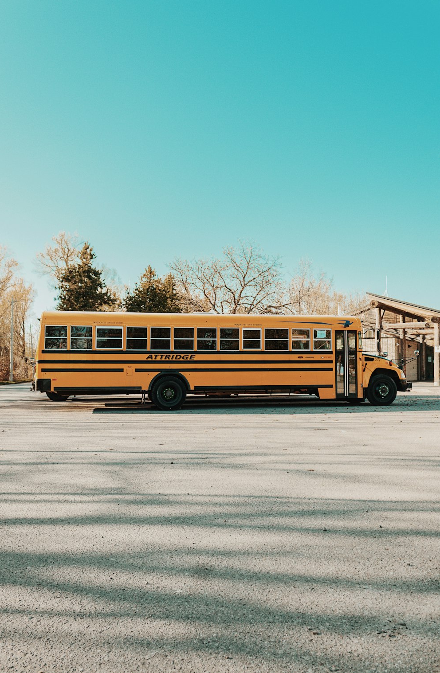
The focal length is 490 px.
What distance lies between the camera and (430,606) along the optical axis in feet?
8.91

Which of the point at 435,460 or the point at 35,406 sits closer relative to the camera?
the point at 435,460

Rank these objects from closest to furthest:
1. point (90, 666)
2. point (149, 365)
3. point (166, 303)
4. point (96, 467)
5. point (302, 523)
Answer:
point (90, 666) < point (302, 523) < point (96, 467) < point (149, 365) < point (166, 303)

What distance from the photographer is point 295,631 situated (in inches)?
97.3

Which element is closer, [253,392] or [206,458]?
[206,458]

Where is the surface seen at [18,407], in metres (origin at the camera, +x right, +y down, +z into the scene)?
(-6.33, 2.24, 15.27)

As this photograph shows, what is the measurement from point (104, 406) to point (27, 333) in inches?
1738

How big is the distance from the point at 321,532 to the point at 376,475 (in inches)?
91.1

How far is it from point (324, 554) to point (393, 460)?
3.88 m

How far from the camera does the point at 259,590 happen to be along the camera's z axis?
289cm

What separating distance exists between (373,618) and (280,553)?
3.13 ft

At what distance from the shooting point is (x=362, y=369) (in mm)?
15422

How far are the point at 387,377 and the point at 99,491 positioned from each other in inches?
488

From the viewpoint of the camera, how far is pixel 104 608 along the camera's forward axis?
105 inches

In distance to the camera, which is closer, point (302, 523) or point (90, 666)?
point (90, 666)

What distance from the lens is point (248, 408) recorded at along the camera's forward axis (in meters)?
14.8

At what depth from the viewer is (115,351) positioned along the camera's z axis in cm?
1412

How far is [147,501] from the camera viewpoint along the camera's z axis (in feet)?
15.7

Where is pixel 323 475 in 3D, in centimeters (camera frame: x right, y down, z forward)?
(126, 170, 592)

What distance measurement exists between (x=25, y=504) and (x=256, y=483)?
244 cm

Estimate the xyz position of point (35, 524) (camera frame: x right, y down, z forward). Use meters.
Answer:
(-1.55, 1.59, 4.09)

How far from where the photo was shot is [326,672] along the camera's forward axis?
7.07 feet

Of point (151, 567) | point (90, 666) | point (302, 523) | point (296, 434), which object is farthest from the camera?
point (296, 434)
